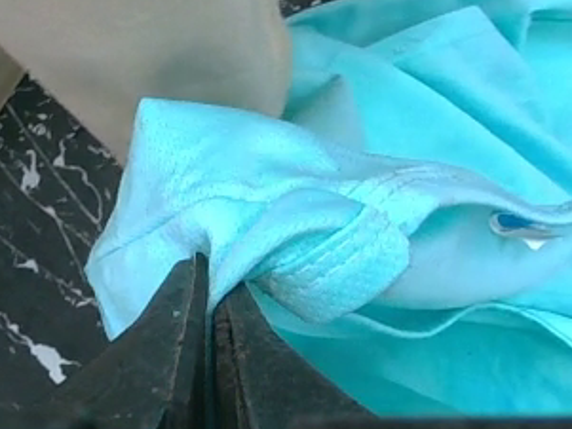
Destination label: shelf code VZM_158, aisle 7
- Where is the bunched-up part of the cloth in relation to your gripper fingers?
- The bunched-up part of the cloth is pinched between your gripper fingers.
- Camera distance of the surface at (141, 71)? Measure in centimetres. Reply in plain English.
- Looking through the camera, the surface at (141, 71) is about 16.3 centimetres away.
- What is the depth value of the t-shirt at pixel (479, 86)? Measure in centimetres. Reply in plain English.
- The t-shirt at pixel (479, 86) lies at roughly 34.3 centimetres from the camera.
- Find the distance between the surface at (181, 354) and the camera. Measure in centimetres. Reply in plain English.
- Looking through the camera, the surface at (181, 354) is about 9.6 centimetres away.
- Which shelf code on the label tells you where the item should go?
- VZM_158
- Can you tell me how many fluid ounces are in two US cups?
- 16 fluid ounces
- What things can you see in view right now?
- Light-blue fabric, dark gripper fingers, a beige item, a black marbled surface
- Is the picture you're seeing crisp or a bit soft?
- A bit soft
